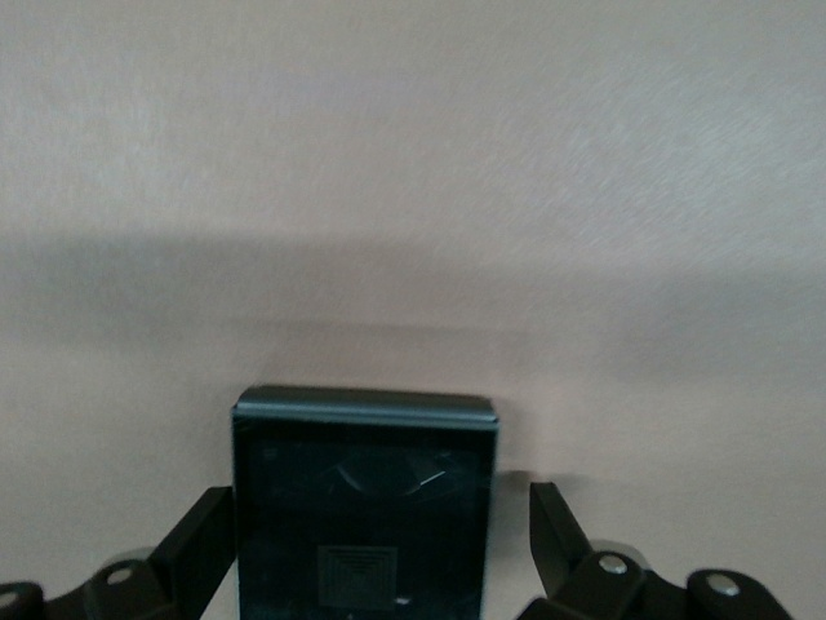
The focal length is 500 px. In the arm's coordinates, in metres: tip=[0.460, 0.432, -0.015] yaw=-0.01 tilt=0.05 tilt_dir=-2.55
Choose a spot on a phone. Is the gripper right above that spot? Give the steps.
Phone: at (364, 518)
Going straight down, the gripper lands at: (383, 493)
Offset right in the image ~ -0.002 m
Offset up in the image ~ 0.008 m (measured in the arm's xy plane; from this camera angle, the point appears below the landing spot)
Image right, in the arm's axes = (cos(yaw), sin(yaw)) = (cos(-0.01), sin(-0.01)) = (1.000, -0.010)
Image up, in the arm's axes = (-sin(yaw), cos(yaw)) = (0.010, 1.000)
Move = offset right * image right + offset up * image up = -0.002 * (1.000, -0.010) + 0.008 * (0.010, 1.000) = (-0.002, 0.008) m
Goal = tip + move = (0.460, 0.432) + (-0.002, 0.008) = (0.458, 0.440) m
Length of the move = sqrt((-0.002)**2 + 0.008**2) = 0.008 m
Lined up (within 0.02 m)? 0.008 < 0.02, so yes
